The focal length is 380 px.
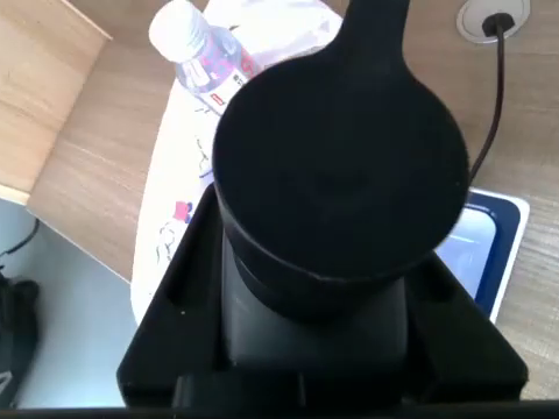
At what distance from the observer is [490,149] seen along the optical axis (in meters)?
0.33

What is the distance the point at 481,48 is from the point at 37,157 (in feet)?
2.15

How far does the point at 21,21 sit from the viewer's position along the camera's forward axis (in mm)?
539

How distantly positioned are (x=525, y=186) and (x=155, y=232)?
0.31 meters

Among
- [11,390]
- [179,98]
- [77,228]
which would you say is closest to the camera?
[179,98]

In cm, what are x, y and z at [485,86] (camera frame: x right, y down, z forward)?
(18.2, -11.0, 34.8)

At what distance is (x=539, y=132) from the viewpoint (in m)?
0.32

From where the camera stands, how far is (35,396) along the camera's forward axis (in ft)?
4.72

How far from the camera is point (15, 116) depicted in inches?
22.57

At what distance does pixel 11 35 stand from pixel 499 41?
629 millimetres

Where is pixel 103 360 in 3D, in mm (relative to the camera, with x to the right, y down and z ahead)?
(-632, 539, 1321)

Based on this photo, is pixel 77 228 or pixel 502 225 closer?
pixel 502 225

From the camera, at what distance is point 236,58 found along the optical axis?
0.941 feet

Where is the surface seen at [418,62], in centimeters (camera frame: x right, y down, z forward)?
(13.7, -14.6, 38.3)

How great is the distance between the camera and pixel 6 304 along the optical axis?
1.41 meters

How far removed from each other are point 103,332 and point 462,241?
4.622 feet

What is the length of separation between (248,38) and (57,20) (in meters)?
0.43

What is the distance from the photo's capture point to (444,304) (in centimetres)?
8.4

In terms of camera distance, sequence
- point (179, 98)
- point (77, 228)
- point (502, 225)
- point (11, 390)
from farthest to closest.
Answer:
1. point (11, 390)
2. point (77, 228)
3. point (179, 98)
4. point (502, 225)

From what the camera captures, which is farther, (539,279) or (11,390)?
(11,390)

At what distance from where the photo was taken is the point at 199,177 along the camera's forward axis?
40.3cm

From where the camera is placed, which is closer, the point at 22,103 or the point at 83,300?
the point at 22,103

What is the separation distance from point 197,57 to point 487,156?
0.820 ft
